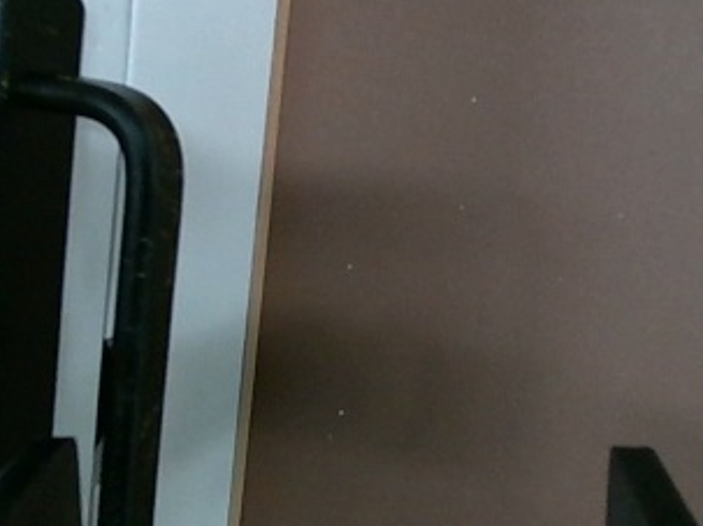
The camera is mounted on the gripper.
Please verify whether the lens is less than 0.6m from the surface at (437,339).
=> Yes.
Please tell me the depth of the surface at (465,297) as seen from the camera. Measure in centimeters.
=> Around 32.6cm.
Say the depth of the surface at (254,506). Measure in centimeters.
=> Around 36.4cm.
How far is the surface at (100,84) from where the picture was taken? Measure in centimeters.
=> Around 17.3cm.
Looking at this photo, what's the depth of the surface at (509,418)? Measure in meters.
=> Around 0.329m.
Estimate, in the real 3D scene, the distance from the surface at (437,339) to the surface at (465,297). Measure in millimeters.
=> Around 19mm.
